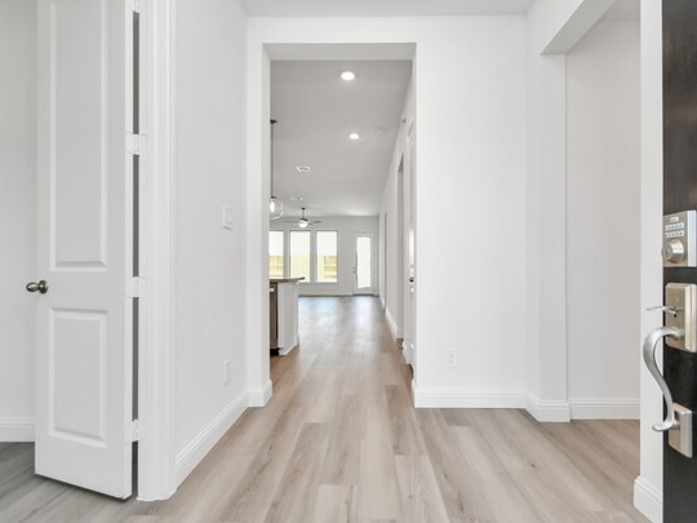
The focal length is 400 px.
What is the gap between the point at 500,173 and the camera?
8.67 ft

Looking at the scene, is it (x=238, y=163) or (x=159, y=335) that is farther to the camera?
(x=238, y=163)

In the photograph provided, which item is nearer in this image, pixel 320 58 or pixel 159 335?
pixel 159 335

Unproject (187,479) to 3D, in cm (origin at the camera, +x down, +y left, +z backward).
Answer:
(97, 71, -180)

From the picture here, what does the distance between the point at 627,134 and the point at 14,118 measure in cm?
359

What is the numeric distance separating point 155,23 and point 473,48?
77.0 inches

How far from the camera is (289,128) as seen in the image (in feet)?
16.3

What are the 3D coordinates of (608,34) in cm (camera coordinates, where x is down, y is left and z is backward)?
(-144, -166, -247)

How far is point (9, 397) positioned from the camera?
7.38 feet

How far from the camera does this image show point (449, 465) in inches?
74.0

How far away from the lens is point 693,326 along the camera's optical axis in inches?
23.1

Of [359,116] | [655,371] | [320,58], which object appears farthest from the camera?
[359,116]

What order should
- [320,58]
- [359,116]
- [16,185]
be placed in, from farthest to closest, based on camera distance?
[359,116]
[320,58]
[16,185]

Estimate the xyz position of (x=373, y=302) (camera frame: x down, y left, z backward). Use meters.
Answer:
(1.12, -0.70, -10.80)

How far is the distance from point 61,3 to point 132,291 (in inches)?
50.7

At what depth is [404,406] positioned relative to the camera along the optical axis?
106 inches

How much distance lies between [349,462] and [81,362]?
126 centimetres

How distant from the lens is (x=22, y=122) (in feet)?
7.40

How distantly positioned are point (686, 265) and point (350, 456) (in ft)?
5.77

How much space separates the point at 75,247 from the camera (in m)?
1.73

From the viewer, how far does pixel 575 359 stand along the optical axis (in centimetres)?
246

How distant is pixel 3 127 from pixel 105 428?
1.77 meters

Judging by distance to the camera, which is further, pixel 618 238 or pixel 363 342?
pixel 363 342
